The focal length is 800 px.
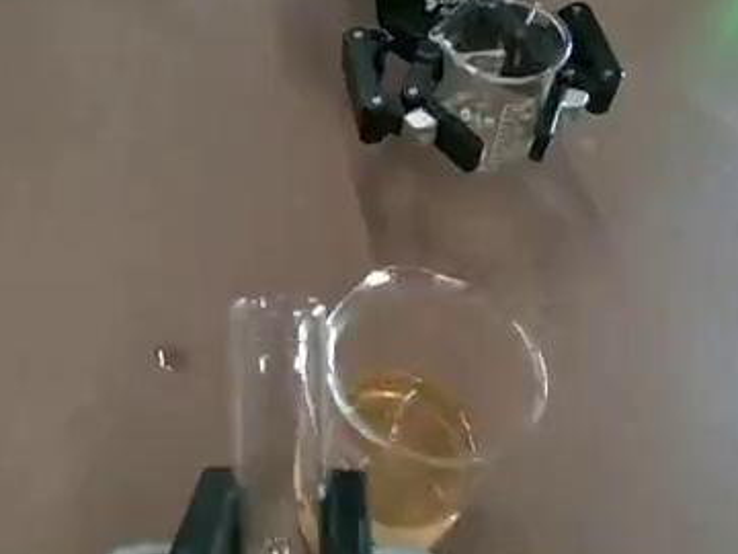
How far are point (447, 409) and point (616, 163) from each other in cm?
24.8

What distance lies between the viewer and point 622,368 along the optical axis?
410 millimetres

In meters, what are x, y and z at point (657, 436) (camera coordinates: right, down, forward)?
(0.137, 0.076, 0.388)

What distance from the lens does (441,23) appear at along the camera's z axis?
38.1 centimetres

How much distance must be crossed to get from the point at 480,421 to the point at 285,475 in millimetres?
182

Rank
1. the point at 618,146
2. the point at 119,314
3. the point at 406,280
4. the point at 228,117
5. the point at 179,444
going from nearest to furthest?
1. the point at 406,280
2. the point at 179,444
3. the point at 119,314
4. the point at 228,117
5. the point at 618,146

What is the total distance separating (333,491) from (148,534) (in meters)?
0.204

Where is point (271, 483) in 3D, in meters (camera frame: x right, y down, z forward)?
(-0.017, 0.036, 0.140)

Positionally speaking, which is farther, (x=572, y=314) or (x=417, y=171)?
(x=417, y=171)

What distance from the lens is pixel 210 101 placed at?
477mm

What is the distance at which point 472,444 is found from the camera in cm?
31.9

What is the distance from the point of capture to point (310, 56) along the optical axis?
1.711 feet

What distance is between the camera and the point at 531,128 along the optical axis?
1.283 ft

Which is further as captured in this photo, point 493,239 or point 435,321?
point 493,239

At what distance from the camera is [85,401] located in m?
0.344

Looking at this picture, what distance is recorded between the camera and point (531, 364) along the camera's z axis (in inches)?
10.92

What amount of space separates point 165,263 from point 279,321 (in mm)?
274
